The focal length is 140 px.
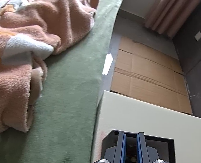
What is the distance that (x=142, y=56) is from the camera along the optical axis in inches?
45.38

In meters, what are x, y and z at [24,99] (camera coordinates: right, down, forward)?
(-0.109, 0.021, 0.170)

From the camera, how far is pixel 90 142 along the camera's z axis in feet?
0.684

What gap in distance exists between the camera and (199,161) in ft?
0.695

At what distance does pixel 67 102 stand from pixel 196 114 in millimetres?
1006

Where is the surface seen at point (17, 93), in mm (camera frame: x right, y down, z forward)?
(-116, 11, 162)

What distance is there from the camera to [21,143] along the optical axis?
175 millimetres

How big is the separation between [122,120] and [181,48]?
1.451 metres

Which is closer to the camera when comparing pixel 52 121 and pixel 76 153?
pixel 76 153

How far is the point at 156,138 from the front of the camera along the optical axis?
0.174m

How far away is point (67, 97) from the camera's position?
0.246 metres

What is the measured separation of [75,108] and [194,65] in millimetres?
1199

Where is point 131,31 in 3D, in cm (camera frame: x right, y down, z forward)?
(30.6, -55.5, 138.3)

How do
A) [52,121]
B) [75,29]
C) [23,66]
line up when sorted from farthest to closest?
[75,29] > [52,121] > [23,66]

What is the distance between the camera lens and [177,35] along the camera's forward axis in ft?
4.757

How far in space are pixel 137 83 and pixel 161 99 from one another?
203mm

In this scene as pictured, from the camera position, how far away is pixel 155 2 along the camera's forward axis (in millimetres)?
1268

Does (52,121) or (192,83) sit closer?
(52,121)

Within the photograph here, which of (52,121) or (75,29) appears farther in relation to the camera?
(75,29)

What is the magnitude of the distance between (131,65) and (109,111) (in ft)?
2.753

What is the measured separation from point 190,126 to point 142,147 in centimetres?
26.9

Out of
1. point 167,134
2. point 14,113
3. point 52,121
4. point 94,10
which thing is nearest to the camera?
point 14,113

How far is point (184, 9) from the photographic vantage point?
115.6 centimetres
